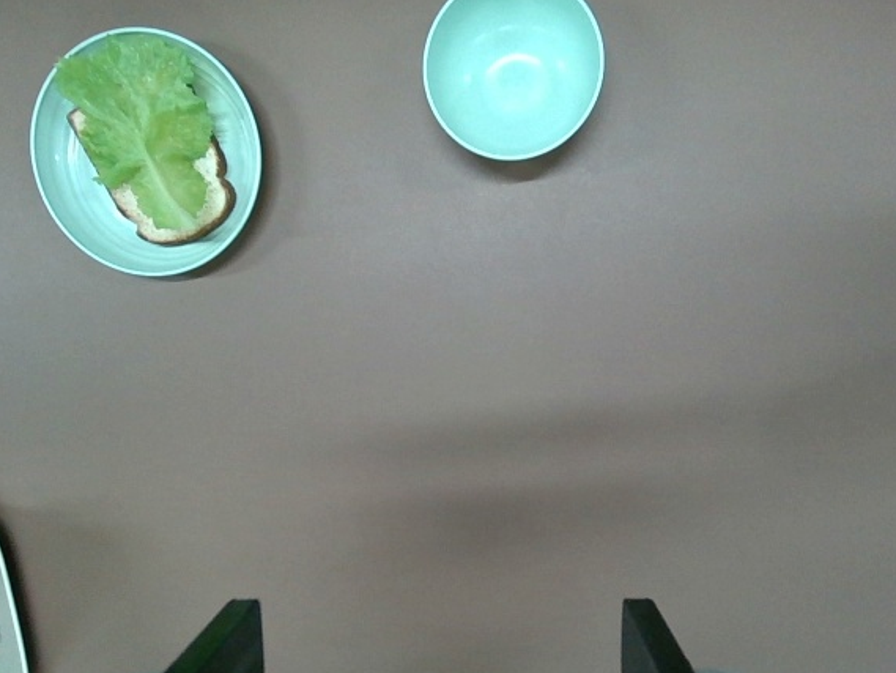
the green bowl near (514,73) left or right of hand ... right
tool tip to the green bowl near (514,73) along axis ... 34.9 centimeters
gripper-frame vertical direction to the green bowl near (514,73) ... up
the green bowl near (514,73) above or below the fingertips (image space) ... above
